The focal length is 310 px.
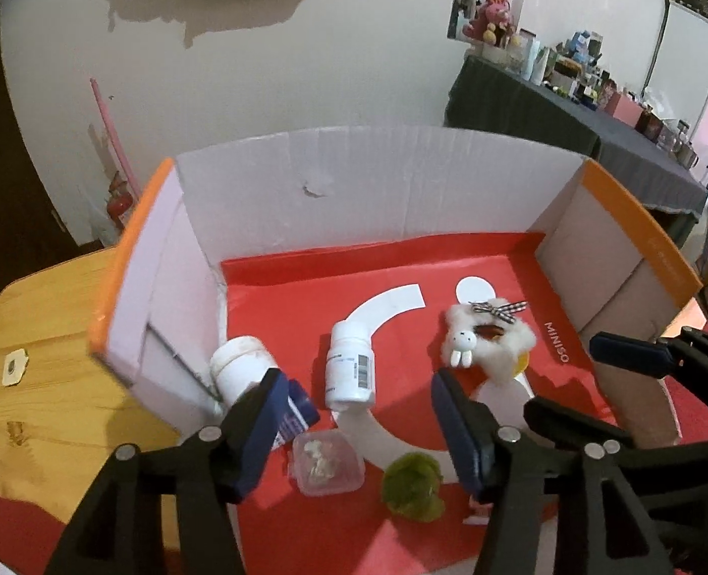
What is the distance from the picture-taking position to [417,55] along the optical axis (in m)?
0.918

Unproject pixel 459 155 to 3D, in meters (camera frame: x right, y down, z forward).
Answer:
(0.071, -0.090, 0.188)

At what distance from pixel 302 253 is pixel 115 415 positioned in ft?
0.598

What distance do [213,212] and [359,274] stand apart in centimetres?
11.4

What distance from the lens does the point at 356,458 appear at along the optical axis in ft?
0.474

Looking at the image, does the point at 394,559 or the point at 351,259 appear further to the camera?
the point at 351,259

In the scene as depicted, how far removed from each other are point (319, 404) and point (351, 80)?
1149 mm

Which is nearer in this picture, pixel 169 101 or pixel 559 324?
pixel 559 324

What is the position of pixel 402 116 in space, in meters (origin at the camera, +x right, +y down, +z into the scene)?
(0.195, -0.699, 1.117)

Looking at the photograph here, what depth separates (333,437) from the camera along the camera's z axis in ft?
0.484

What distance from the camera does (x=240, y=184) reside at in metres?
0.168

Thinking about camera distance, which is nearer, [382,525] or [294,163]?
[382,525]

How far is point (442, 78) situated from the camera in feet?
3.304

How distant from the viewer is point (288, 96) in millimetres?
956

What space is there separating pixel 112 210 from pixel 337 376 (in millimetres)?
1356

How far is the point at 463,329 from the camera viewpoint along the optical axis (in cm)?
18.5

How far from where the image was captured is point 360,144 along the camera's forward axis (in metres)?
0.171

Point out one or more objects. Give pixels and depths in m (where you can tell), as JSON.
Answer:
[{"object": "white pill bottle", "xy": [351, 372], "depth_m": 0.155}, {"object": "green plush", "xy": [414, 488]}, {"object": "cardboard box", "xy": [409, 188], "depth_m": 0.202}, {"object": "wooden table", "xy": [46, 349]}, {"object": "white-capped jar", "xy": [242, 367], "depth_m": 0.147}, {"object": "white plush bunny", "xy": [490, 342]}]
